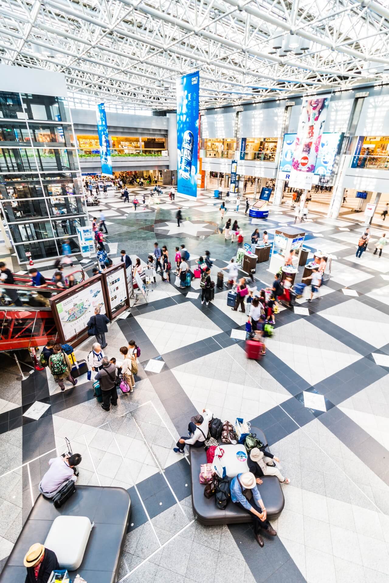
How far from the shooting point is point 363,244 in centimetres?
1517

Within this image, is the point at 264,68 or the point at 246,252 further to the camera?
the point at 264,68

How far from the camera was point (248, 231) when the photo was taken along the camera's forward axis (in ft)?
67.2

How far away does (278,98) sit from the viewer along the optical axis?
26828 mm

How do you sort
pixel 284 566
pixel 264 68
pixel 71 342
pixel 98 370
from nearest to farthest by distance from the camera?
pixel 284 566 < pixel 98 370 < pixel 71 342 < pixel 264 68

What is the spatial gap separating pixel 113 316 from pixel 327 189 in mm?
41012

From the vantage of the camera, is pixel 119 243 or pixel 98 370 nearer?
pixel 98 370

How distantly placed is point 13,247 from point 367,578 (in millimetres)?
20910

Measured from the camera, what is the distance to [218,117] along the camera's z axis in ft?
117

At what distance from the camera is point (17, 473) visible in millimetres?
5125

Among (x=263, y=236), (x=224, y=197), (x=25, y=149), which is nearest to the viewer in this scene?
(x=25, y=149)

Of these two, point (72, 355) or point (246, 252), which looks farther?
point (246, 252)

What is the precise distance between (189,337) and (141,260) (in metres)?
6.89

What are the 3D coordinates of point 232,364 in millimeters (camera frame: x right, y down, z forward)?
(1133, 2162, 7789)

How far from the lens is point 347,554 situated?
408 cm

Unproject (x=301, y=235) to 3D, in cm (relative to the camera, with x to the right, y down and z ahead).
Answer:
(514, -269, 1258)

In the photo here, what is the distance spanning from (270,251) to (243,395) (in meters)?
10.1

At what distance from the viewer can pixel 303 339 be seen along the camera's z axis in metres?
8.88

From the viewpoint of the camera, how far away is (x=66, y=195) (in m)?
14.8

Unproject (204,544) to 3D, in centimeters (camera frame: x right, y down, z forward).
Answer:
(16, 400, 414)

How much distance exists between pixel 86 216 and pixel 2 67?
22.8ft

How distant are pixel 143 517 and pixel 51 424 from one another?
2978 mm

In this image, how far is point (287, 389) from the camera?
23.0ft
